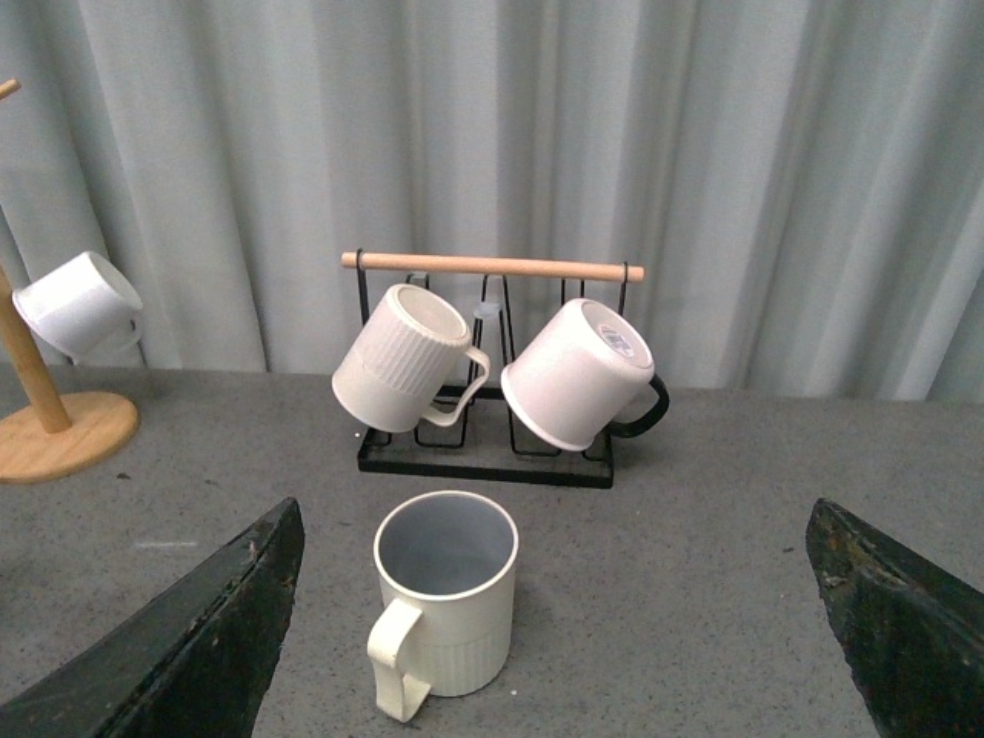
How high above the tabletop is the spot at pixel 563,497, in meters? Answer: ~0.000 metres
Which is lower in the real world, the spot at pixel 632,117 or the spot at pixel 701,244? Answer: The spot at pixel 701,244
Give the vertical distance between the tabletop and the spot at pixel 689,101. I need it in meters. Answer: ~0.287 metres
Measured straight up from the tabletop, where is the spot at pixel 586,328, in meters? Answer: ~0.158 metres
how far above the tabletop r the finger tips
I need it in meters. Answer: ~0.284 metres
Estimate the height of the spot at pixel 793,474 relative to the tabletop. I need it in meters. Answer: ~0.000 metres
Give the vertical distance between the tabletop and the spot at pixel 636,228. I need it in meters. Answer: ~0.169 metres
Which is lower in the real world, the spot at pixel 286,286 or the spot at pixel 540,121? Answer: The spot at pixel 286,286
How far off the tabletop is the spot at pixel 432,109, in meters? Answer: ~0.277 metres
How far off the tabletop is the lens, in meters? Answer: ~0.354 metres
